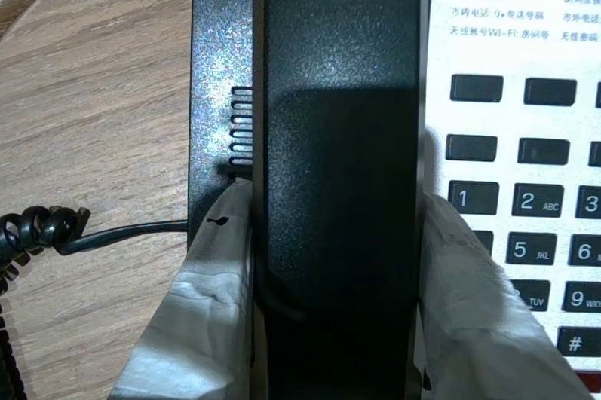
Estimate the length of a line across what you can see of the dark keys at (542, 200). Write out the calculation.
Physical size ≈ 1.5 cm
Edges: (513, 199), (561, 201)
Size in the image = √((561 - 513)² + (201 - 199)²) = 48 px
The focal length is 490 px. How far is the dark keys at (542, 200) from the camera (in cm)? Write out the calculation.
Depth = focal length × physical size / size in the image = 490 × 1.5 / 48 = 15.3 cm
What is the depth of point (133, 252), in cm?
18.7
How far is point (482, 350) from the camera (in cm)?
8.7
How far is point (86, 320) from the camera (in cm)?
18.7
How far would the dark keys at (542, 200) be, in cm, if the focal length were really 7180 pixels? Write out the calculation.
Depth = focal length × physical size / size in the image = 7180 × 1.5 / 48 = 224.4 cm
